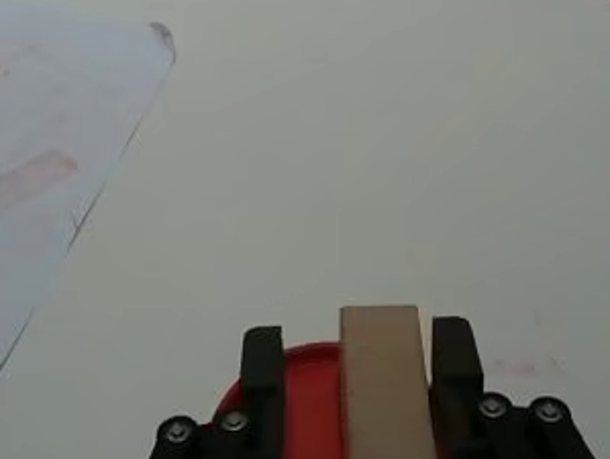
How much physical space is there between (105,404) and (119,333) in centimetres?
2.0

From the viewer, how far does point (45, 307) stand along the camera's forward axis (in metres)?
0.24

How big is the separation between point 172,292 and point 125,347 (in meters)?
0.02

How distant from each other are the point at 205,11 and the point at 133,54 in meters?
0.03

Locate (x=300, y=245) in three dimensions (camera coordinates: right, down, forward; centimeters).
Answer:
(-0.1, 0.5, 25.6)

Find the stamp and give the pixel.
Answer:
(384,409)

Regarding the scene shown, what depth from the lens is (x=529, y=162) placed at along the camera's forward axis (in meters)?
0.27

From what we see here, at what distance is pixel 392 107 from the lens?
0.28 m

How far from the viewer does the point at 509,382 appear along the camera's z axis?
24.1 cm

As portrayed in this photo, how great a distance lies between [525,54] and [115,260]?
166 millimetres

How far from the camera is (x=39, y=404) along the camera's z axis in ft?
0.76

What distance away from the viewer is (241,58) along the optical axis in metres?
0.29

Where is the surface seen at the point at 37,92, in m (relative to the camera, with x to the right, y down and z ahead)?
(-0.091, -0.047, 0.274)

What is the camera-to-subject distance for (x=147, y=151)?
0.875 ft

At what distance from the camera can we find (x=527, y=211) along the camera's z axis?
0.870 feet
